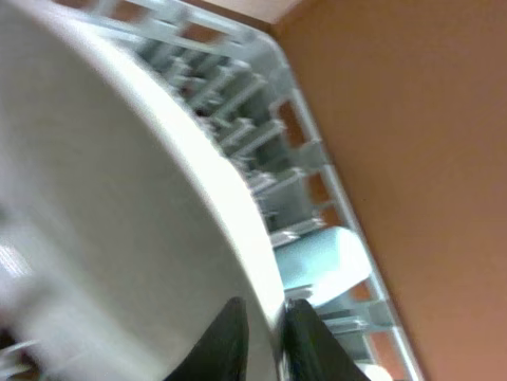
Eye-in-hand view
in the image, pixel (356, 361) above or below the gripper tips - Below
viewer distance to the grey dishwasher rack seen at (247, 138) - 0.428 meters
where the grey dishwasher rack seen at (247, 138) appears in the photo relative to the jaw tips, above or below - Above
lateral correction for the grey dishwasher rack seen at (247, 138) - Left
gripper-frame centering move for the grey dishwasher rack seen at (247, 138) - Left by 0.025 meters, down by 0.049 meters
